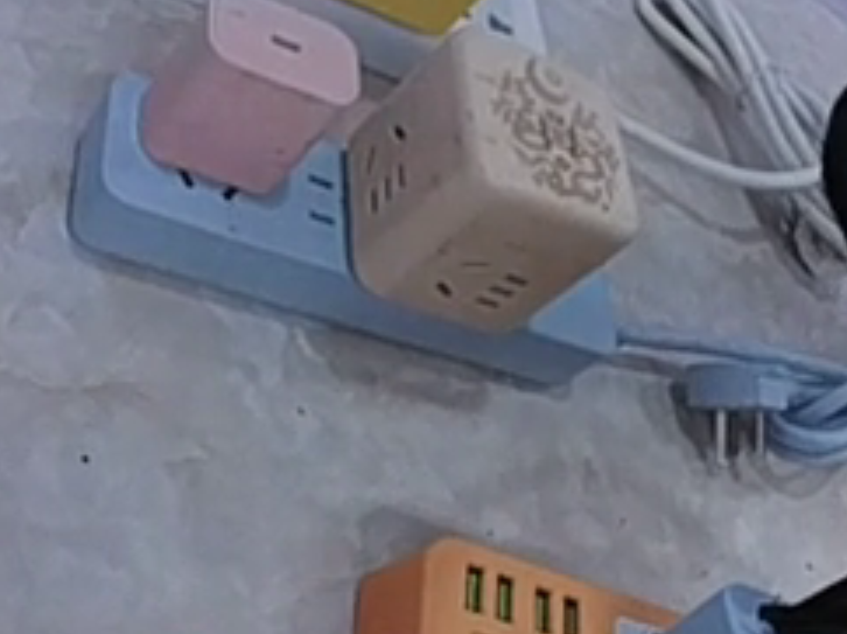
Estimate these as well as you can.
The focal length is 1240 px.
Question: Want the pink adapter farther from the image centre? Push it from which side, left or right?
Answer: Right.

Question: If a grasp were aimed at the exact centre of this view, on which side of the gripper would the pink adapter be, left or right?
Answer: Left.

